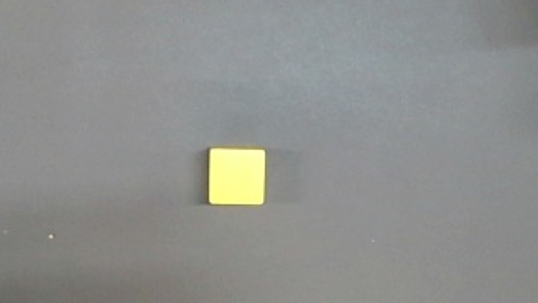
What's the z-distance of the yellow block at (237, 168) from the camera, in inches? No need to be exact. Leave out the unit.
22
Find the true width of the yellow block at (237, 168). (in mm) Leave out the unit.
48
